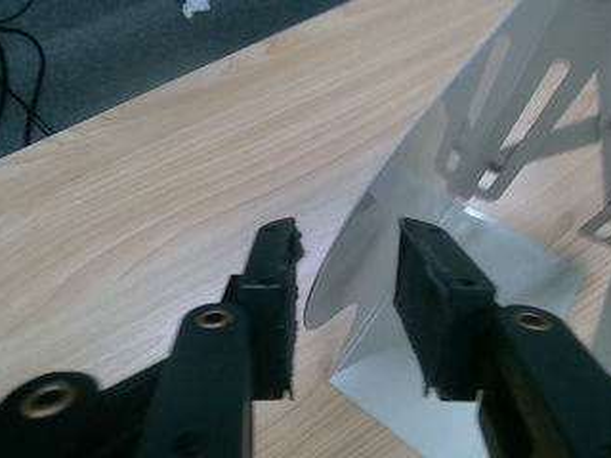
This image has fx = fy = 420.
- Which is closest to the camera between the point at (254, 25) and the point at (568, 168)?
- The point at (568, 168) is nearer the lens.
- Could you estimate how far the point at (39, 75) is from the camera?
- Its depth is about 48.4in.
- Depth estimate for the point at (279, 346), please.
- It's roughly 3.1in from the lens.
- Has the point at (379, 98) got more than 20in of space between it and the camera?
- no
- Which is nearest the camera out of the point at (31, 35) and the point at (331, 342)?
- I'd say the point at (331, 342).
- Based on this photo, what's the distance between the point at (279, 346) and the point at (254, 25)?
- roughly 53.1in
- dist the point at (568, 168) to the point at (379, 98)?
- I get 5.2in.
